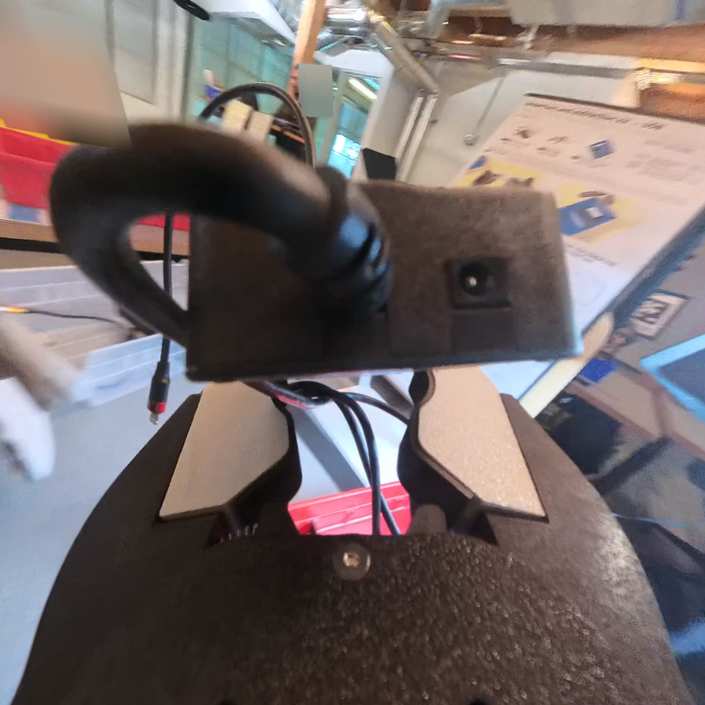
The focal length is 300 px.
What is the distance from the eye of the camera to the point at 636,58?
118.15 inches

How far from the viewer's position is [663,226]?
323mm

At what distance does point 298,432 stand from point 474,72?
5.655 meters

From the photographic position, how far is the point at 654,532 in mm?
1734

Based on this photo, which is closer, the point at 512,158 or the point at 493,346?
the point at 493,346

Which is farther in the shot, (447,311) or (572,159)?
(572,159)

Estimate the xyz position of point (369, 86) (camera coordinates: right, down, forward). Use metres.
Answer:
(0.286, -4.356, 4.843)

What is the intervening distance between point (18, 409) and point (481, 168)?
0.613 meters

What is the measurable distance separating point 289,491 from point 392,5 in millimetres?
5471

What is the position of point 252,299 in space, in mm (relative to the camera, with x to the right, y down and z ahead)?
(-15, -8, 44)

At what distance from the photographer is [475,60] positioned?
149.44 inches

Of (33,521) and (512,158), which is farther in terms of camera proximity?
(512,158)

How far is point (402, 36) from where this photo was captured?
374.8cm

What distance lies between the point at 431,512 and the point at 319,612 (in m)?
0.027

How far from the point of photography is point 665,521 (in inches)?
75.31

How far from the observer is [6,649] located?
218mm

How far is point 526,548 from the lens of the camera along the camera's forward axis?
0.055m

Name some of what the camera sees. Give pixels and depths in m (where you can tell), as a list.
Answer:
- red bin (343, 507): 0.313 m
- red-and-black plug (157, 393): 0.230 m
- thick black cable (172, 167)
- black USB hub (438, 236): 0.045 m
